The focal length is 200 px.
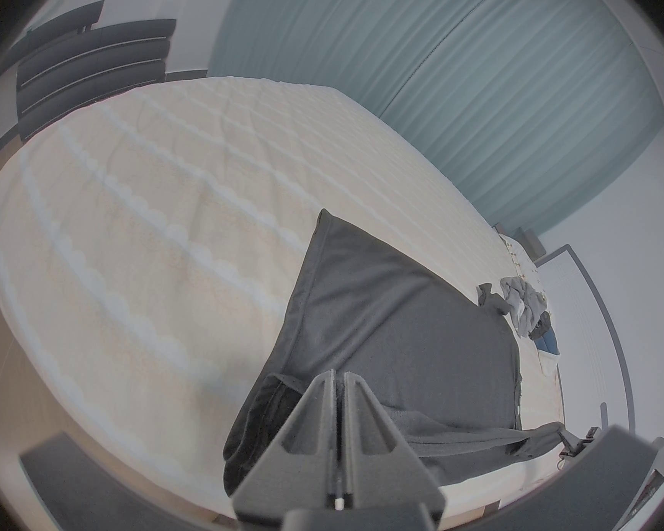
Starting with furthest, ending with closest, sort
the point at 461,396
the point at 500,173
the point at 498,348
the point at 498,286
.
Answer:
the point at 500,173 → the point at 498,286 → the point at 498,348 → the point at 461,396

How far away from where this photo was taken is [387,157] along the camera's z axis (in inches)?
22.44

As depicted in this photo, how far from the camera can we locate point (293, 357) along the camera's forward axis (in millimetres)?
148

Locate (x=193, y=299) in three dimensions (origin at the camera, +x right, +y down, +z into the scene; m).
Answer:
(-0.108, 0.025, 0.134)

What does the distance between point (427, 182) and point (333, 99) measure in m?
0.549

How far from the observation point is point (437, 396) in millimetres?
194

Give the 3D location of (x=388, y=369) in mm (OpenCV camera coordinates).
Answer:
(57, 105, 182)

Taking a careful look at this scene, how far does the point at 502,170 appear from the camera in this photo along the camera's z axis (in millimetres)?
1151

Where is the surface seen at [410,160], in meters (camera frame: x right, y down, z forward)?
(0.317, -0.430, 0.726)

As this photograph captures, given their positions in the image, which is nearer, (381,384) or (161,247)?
(161,247)

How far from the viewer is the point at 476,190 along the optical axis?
1336 mm

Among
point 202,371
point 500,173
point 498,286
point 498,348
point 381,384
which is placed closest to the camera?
point 202,371

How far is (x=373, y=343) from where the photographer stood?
7.47 inches

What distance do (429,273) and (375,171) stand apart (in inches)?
10.94

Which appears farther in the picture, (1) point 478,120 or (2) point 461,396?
(1) point 478,120

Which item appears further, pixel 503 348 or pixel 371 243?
pixel 503 348

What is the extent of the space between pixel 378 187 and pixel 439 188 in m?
0.513

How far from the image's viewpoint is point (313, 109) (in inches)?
19.85

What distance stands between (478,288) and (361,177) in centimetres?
38.4

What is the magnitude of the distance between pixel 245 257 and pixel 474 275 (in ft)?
1.764

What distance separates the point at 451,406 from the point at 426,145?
1.604 m

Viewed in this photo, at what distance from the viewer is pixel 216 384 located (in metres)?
0.113

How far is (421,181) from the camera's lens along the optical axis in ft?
2.067
